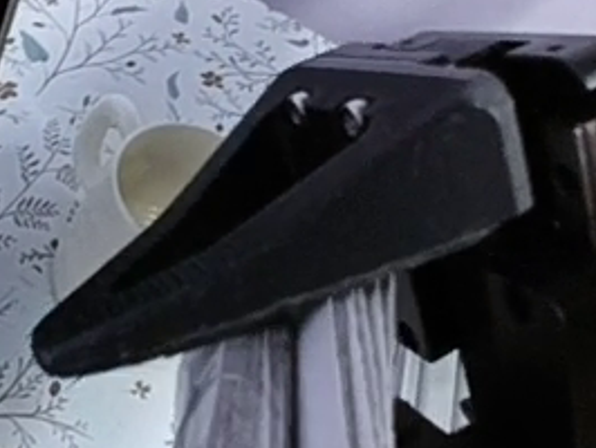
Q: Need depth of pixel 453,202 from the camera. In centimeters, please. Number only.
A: 10.6
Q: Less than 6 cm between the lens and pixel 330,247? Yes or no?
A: No.
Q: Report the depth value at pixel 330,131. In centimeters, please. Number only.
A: 12.3
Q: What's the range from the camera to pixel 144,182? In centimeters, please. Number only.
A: 37.4
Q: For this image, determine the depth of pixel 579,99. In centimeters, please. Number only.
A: 11.6
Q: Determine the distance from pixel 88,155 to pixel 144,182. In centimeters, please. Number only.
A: 5.3
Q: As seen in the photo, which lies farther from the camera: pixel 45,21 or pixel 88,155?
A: pixel 45,21
